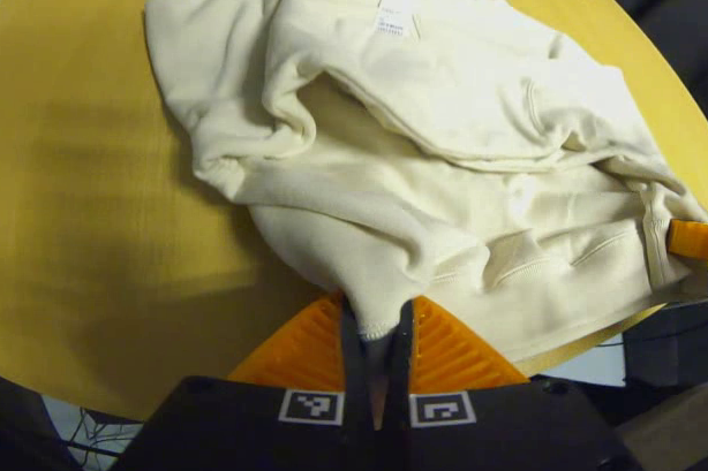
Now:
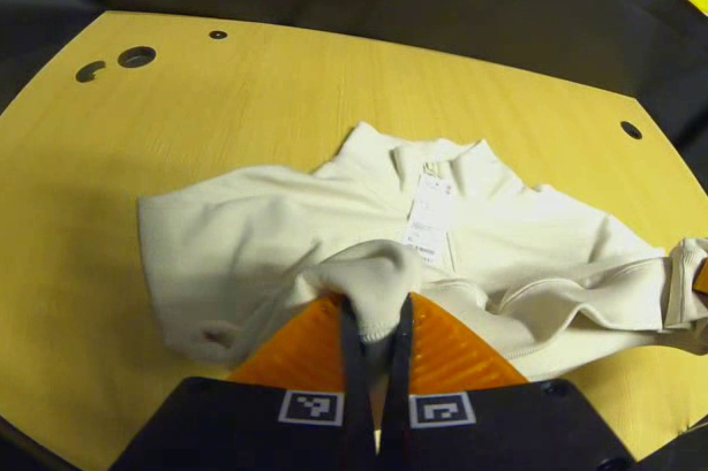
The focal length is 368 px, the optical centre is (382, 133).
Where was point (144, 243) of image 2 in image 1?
[152, 29]
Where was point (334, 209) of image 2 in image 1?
out of view
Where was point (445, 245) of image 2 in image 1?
[412, 24]
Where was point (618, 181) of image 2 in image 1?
[570, 22]
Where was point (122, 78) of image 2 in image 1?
out of view
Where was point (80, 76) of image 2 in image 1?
out of view
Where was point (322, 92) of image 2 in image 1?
out of view
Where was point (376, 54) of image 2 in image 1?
out of view
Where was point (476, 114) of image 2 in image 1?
out of view
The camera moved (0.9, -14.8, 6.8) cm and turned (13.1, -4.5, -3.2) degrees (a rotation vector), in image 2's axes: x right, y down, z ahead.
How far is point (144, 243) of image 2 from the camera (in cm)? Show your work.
In image 1: (152, 29)
Lens distortion: too large to triangulate
Depth ≈ 23.4 cm
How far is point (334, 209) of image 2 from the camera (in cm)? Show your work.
In image 1: out of view, so can't triangulate
Depth ≈ 31.5 cm
